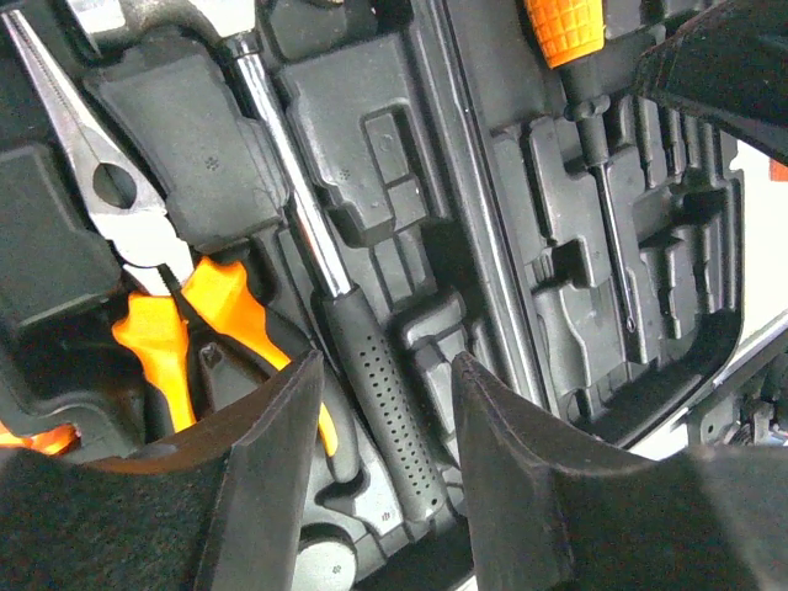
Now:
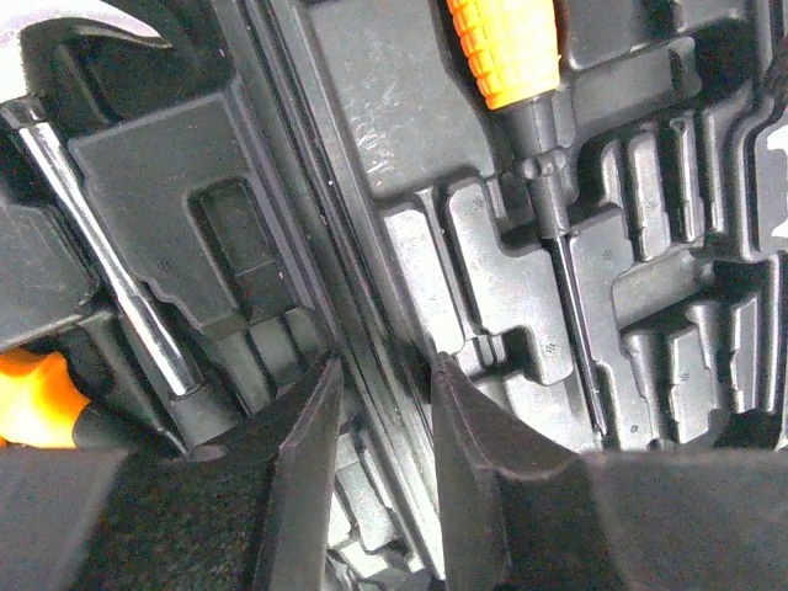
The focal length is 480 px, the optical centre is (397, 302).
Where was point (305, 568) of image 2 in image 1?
on the gripper
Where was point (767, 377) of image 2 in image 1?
[730, 280]
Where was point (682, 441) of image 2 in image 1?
[678, 336]
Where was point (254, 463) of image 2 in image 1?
on the gripper
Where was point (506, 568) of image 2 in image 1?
on the gripper
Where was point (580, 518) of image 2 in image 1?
on the gripper
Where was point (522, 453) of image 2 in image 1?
on the gripper
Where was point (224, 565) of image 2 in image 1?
on the gripper
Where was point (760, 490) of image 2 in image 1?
on the gripper
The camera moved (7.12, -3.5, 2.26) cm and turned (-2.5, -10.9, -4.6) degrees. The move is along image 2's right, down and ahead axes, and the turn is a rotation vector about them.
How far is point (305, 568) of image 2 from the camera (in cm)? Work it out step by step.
In image 1: it moves with the camera, so can't triangulate
Depth ~ 7.4 cm
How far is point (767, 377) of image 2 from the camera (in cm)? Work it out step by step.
In image 1: (730, 280)
Lens distortion: small
Without the rotation = (730, 280) rotated by (2.5, 10.9, 4.6) degrees = (891, 289)
Shift in x = 891 - 767 = 124 px
Pixels from centre = 891 - 397 = 494 px
Depth = (focal length * move right - pixels from centre * move ahead) / shift = (480 * 7.12 - 494 * 2.26) / 124 = (3417.6 - 1116.44) / 124 = 2301.16 / 124 = 18.6 cm
